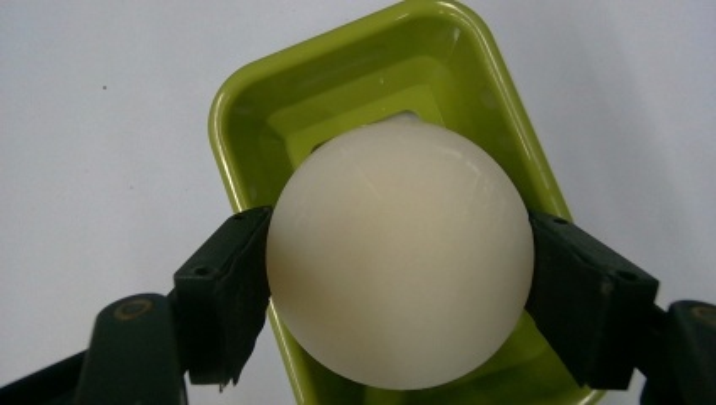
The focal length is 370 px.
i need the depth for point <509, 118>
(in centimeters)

10.5

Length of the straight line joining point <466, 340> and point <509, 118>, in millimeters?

65

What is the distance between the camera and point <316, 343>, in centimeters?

7.4

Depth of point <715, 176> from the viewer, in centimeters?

13.1

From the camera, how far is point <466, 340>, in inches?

2.8

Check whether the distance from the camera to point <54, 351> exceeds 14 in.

no

